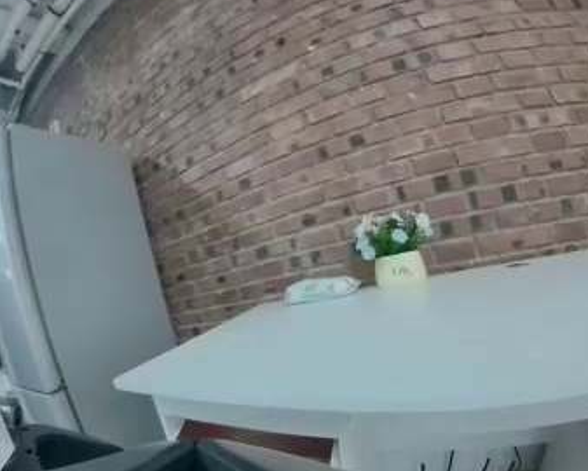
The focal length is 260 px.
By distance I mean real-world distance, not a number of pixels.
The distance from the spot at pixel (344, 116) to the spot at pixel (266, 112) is 24.3 cm.
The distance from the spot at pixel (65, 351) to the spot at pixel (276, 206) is 76.0 cm.
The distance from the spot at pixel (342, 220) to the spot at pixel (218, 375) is 59.8 cm.
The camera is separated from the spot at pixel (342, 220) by 80.2 cm.
